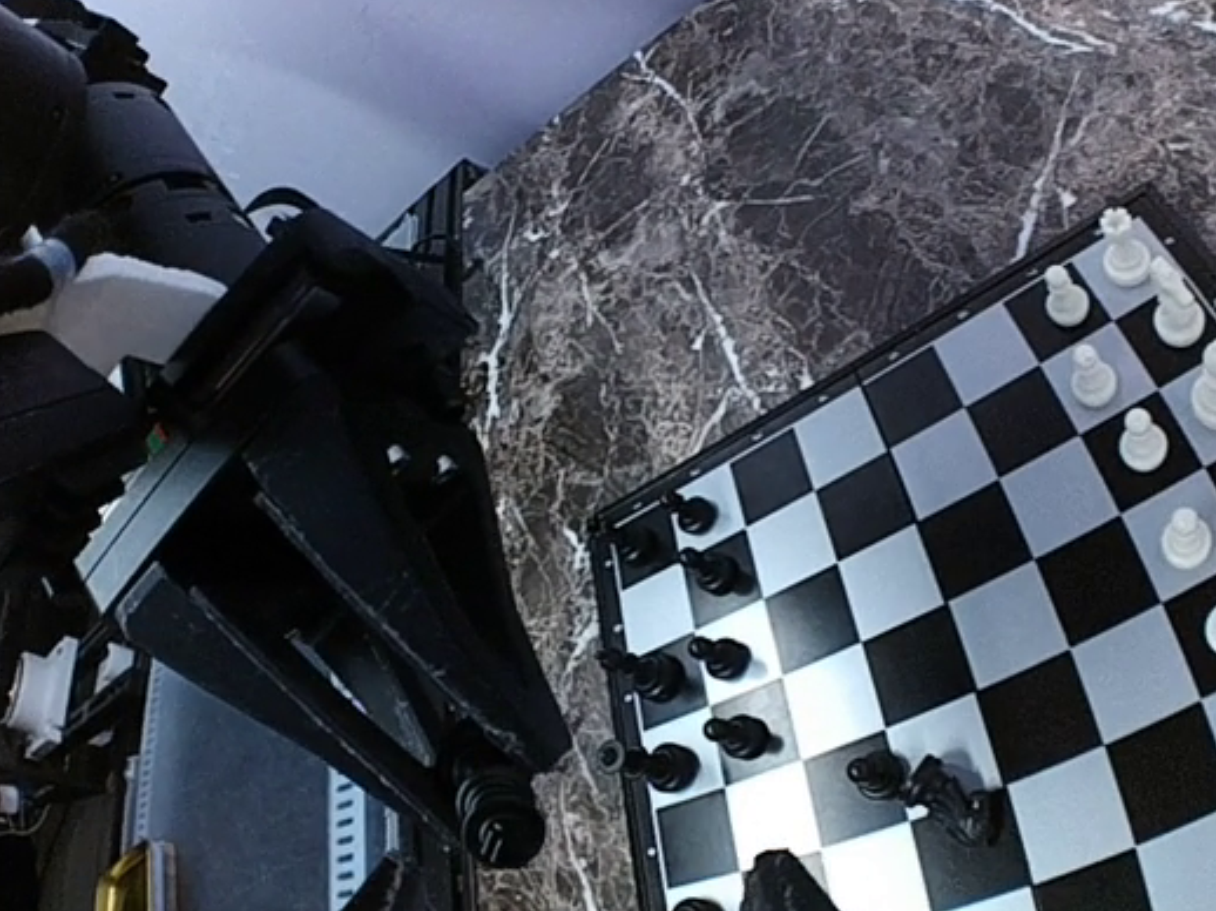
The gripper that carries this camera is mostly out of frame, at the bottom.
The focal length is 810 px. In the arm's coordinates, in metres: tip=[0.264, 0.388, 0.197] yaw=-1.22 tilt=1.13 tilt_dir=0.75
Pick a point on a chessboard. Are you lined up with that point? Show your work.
Chessboard: at (963, 588)
Spot straight below the gripper: (951, 879)
Offset right in the picture: about 0.018 m
Offset up in the picture: about 0.091 m
Picture right, in the arm's axes = (cos(yaw), sin(yaw)) = (cos(-1.22), sin(-1.22)) = (0.344, -0.939)
Picture up, in the arm's axes = (-sin(yaw), cos(yaw)) = (0.939, 0.344)
Move = offset right * picture right + offset up * picture up = 0.018 * (0.344, -0.939) + 0.091 * (0.939, 0.344) = (0.092, 0.014) m
Target = tip + move = (0.264, 0.388) + (0.092, 0.014) = (0.356, 0.402) m
Length of the move = sqrt(0.092^2 + 0.014^2) = 0.093 m
Lined up (within 0.02 m)? 0.093 >= 0.02, so no
